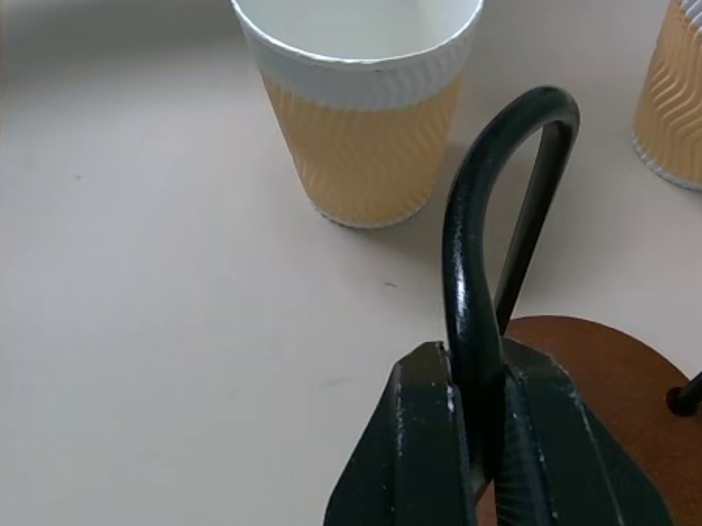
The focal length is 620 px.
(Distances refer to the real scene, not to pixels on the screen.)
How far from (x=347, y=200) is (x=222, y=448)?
0.098 m

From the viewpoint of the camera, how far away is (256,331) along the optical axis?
22.8 centimetres

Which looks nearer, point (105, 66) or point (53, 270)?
point (53, 270)

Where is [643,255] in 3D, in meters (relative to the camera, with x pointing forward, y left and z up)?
(0.235, -0.115, 0.003)

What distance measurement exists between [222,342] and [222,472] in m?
0.047

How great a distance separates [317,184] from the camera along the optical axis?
23.2cm

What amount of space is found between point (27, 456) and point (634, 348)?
0.208 m

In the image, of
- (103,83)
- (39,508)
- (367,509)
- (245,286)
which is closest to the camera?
(367,509)

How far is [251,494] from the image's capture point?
0.197 meters

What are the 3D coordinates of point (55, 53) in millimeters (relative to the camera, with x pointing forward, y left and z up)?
(308, 140, 99)

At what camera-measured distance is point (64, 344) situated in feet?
0.748

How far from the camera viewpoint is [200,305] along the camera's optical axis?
9.22 inches

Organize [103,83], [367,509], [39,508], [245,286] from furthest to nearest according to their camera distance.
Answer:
[103,83], [245,286], [39,508], [367,509]

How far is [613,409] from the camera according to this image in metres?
0.195

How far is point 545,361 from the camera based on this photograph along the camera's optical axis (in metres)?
0.079

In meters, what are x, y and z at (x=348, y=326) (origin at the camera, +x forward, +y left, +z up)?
(0.227, 0.001, -0.024)

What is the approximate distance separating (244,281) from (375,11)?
11.1 cm

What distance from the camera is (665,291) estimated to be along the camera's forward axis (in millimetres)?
225

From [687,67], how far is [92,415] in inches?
9.45

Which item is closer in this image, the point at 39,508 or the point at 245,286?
the point at 39,508

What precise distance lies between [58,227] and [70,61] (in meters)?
0.096

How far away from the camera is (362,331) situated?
226 millimetres

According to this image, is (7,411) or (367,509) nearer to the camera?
(367,509)
